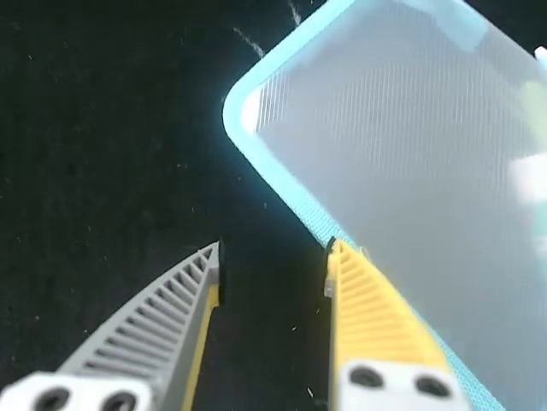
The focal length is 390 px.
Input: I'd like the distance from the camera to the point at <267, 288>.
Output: The point at <267, 288> sits about 19.0cm away.
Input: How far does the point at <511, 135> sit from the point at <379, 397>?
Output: Around 17.5cm.
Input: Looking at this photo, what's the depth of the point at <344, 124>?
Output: Its depth is about 19.9cm.
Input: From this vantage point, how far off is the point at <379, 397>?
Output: Looks like 7.3cm.
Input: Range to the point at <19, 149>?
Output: Around 20.8cm.
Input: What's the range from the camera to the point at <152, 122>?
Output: I'd estimate 21.0cm.
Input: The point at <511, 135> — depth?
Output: 19.7cm or so.
